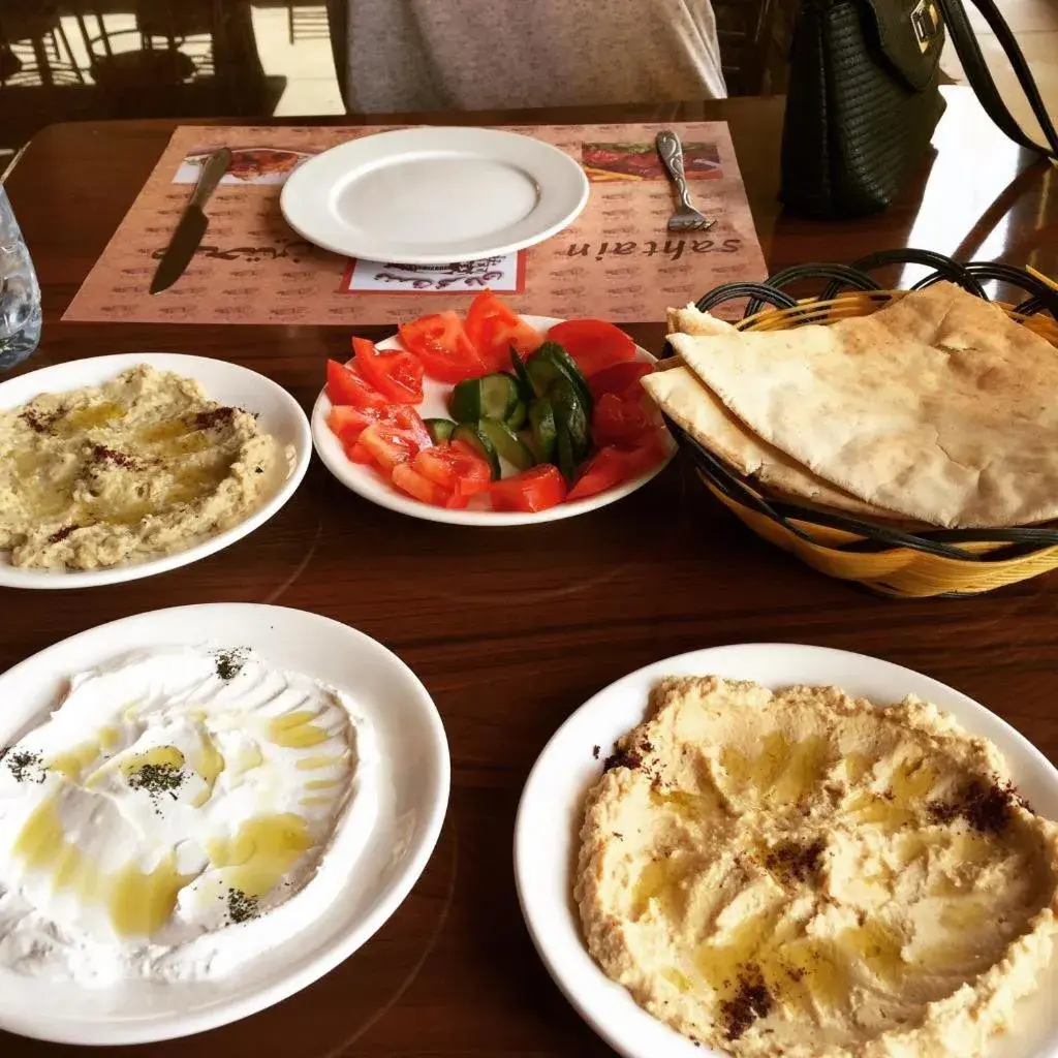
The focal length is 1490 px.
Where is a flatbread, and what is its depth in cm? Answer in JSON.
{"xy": [745, 444], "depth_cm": 70.1}
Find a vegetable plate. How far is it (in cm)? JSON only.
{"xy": [493, 417], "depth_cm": 80.5}
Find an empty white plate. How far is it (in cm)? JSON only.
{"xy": [435, 195], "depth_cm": 100.9}
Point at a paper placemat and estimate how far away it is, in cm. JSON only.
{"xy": [385, 291], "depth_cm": 94.0}
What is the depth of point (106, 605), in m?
0.735
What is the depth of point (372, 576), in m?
0.751
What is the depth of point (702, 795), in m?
0.645
